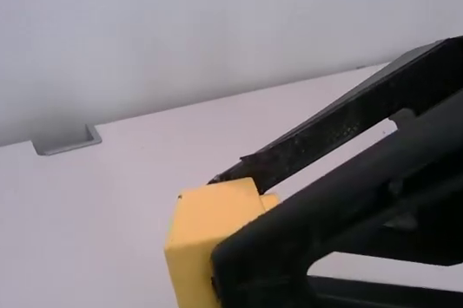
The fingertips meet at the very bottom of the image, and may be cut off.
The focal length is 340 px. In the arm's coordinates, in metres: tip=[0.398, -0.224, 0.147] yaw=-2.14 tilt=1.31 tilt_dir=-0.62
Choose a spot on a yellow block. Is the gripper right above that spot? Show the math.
Yellow block: at (193, 276)
Going straight down, the gripper lands at: (250, 302)
Offset right in the picture ≈ -0.017 m
Offset up in the picture ≈ -0.014 m (measured parallel to the ground, though from here the point appears above the landing spot)
Picture right, in the arm's axes = (cos(yaw), sin(yaw)) = (cos(-2.14), sin(-2.14)) = (-0.539, -0.842)
Picture up, in the arm's axes = (-sin(yaw), cos(yaw)) = (0.842, -0.539)
Move = offset right × picture right + offset up × picture up = -0.017 × (-0.539, -0.842) + (-0.014) × (0.842, -0.539) = (-0.003, 0.022) m
Goal = tip + move = (0.398, -0.224) + (-0.003, 0.022) = (0.395, -0.202) m
Distance to move = √((-0.003)² + 0.022²) = 0.022 m
Lined up (within 0.02 m)? 0.022 ≥ 0.02, so no
